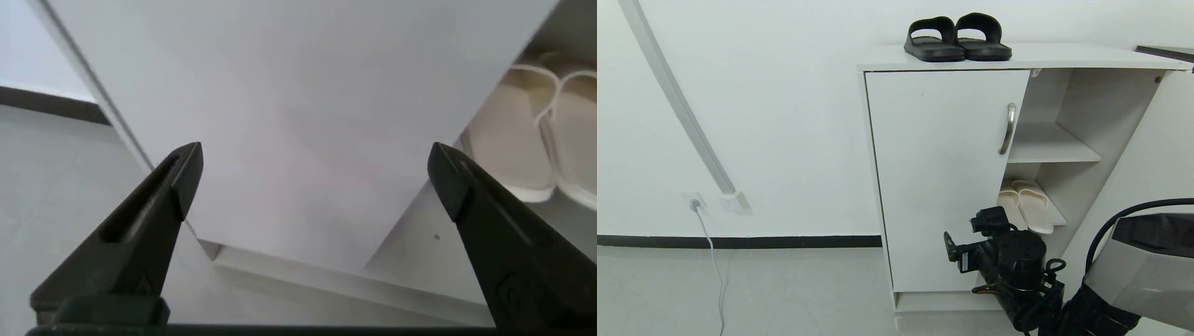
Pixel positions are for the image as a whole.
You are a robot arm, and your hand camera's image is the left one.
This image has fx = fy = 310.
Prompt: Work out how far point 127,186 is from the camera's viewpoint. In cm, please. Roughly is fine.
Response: Its depth is about 65 centimetres.

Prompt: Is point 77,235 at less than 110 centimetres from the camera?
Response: yes

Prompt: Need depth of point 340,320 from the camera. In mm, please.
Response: 502 millimetres from the camera.

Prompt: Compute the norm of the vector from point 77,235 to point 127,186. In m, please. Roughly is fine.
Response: I get 0.13 metres.

